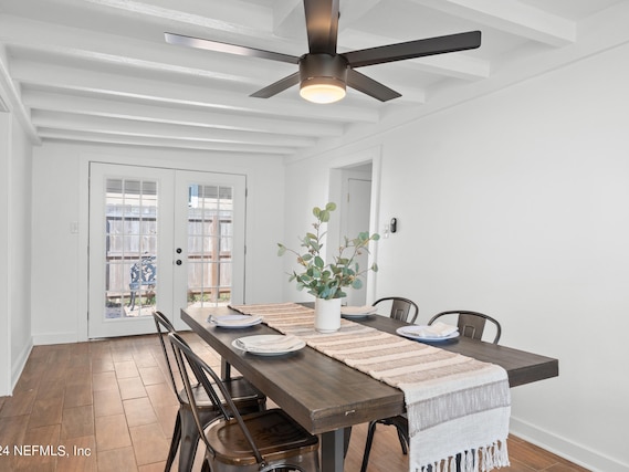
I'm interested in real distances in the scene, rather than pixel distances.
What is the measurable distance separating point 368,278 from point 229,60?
2.31 metres

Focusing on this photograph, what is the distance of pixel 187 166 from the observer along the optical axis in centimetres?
572

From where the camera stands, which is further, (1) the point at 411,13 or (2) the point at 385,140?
(2) the point at 385,140

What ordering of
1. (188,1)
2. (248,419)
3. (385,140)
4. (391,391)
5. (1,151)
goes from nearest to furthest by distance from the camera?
(391,391), (248,419), (188,1), (1,151), (385,140)

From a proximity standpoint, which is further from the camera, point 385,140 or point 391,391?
point 385,140

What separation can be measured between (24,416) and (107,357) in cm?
148

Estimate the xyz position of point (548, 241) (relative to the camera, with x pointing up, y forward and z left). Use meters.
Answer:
(-0.03, 2.66, -1.40)

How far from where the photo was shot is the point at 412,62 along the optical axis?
2753 mm

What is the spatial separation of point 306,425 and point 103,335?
4813mm

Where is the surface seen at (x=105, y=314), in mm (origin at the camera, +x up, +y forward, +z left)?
(-932, 5407, 2477)

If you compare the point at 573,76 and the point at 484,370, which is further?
the point at 573,76

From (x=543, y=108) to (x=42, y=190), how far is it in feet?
16.4

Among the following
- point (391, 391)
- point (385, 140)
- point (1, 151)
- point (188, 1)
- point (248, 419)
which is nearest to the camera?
point (391, 391)

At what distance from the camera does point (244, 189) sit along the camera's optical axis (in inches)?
240

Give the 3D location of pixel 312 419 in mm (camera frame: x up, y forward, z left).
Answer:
(-516, 1270, 6)

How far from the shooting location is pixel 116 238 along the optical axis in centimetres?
542

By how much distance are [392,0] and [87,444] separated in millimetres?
3035

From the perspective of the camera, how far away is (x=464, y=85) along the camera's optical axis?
3256 mm

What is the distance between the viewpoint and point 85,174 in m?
5.23

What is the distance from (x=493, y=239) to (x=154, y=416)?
2614mm

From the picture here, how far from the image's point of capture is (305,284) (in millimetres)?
2132

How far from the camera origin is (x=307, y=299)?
541cm

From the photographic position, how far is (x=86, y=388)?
3.67m
